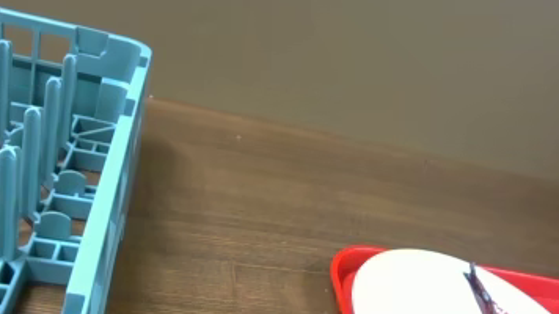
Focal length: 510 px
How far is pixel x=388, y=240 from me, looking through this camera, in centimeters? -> Relative to the camera, pixel x=388, y=240 sits at a depth of 48.4 centimeters.
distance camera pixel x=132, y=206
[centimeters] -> Pixel x=132, y=206 has a depth from the camera of 40.8 centimeters.
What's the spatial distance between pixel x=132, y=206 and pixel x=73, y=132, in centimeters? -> The straight-line distance between pixel x=132, y=206 and pixel x=73, y=132 is 9.6 centimeters.
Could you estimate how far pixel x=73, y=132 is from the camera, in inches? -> The range from the camera to pixel x=73, y=132 is 17.4 inches.
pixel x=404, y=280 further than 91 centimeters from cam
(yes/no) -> No.
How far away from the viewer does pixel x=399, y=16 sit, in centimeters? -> Along the camera's viewing axis, pixel x=399, y=16 is 59.9 centimeters out.
